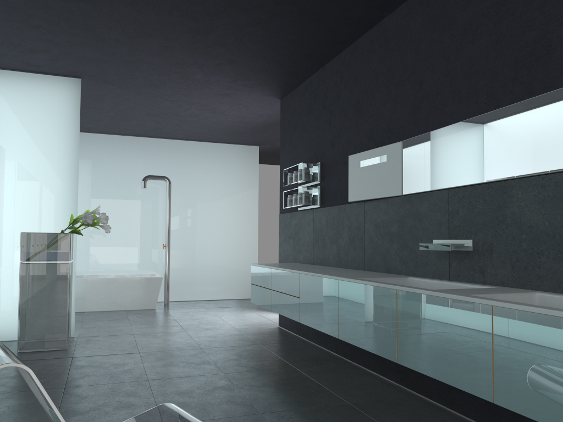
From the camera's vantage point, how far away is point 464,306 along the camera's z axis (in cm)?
289

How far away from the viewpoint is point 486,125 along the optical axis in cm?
372

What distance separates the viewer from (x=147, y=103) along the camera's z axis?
8478mm

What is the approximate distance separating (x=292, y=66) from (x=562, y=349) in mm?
5275

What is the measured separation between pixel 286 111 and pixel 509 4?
4.67 m

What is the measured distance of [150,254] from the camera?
1112 cm

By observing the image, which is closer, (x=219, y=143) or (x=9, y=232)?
(x=9, y=232)

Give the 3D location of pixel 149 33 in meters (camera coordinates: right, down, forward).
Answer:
(-1.52, -2.17, 5.61)

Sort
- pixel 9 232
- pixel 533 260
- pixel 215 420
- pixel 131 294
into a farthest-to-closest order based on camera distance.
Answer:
pixel 131 294
pixel 9 232
pixel 215 420
pixel 533 260

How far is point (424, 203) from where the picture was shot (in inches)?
175

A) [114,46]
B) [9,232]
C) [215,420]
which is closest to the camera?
[215,420]

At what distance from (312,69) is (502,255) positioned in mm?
4129

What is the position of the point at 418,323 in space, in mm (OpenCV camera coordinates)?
(928, 691, 3310)

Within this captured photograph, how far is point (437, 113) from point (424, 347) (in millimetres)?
2144

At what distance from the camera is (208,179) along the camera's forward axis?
458 inches

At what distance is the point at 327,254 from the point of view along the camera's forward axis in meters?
6.34

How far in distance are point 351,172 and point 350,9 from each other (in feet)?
5.60

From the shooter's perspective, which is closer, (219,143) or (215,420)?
(215,420)

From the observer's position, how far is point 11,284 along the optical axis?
6748 millimetres

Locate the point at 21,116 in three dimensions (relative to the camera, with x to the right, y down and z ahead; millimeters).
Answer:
(-3666, -1478, 6865)

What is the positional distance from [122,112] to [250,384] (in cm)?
626

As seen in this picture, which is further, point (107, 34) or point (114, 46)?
point (114, 46)

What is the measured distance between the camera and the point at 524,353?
2.48m
